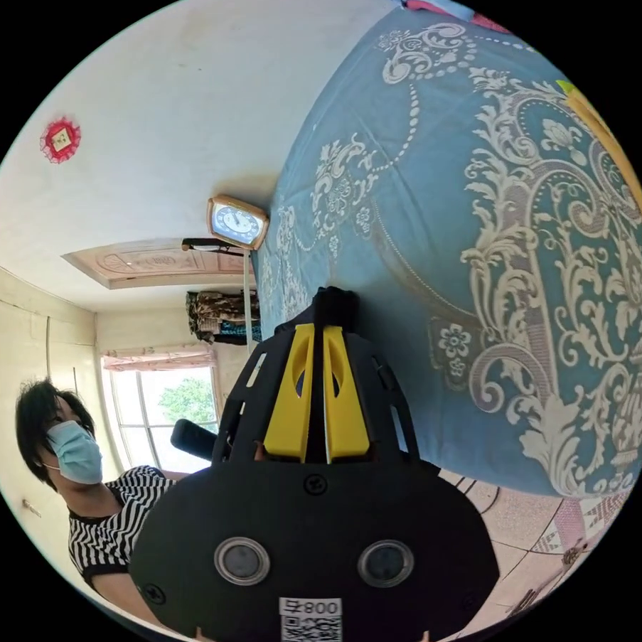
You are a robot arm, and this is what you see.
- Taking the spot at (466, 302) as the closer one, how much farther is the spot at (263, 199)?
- The spot at (263, 199) is farther by 24.6 in.
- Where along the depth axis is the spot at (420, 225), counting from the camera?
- About 7.3 in from the camera.
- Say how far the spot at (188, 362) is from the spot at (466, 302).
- Close to 110.6 in.
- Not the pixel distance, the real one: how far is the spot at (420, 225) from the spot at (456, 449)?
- That's roughly 9.0 in.
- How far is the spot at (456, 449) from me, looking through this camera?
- It's roughly 5.6 in from the lens.
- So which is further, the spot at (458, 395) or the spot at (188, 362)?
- The spot at (188, 362), I'd say.
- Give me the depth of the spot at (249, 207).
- 29.3 in, roughly.
